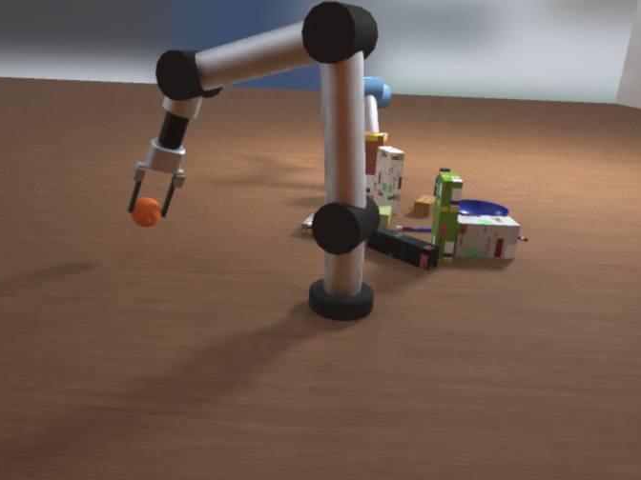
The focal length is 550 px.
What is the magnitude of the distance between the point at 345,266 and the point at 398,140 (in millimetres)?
1980

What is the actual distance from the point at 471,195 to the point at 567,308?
2.630 ft

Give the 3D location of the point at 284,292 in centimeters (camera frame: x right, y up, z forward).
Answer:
(-6.6, -9.7, 100.4)

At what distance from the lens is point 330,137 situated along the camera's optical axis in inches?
33.36

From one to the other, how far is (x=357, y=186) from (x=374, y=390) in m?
0.32

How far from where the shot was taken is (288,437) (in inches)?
24.94

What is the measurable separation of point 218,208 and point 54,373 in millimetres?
822

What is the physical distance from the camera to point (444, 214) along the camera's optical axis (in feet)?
3.83

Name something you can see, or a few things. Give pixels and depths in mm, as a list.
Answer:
- box (404, 248): 1175 mm
- block (424, 206): 1507 mm

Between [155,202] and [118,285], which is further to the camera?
[155,202]

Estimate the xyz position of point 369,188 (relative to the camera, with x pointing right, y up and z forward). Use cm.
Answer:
(14.5, 15.4, 163.7)

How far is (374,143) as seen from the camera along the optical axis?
1.59 m

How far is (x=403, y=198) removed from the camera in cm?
169.2

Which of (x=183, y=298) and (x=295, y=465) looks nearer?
(x=295, y=465)

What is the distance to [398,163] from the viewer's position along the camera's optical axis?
146.7 cm

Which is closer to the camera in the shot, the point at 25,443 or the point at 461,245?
the point at 25,443

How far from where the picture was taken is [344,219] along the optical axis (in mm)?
859

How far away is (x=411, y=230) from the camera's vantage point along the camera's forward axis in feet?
4.54
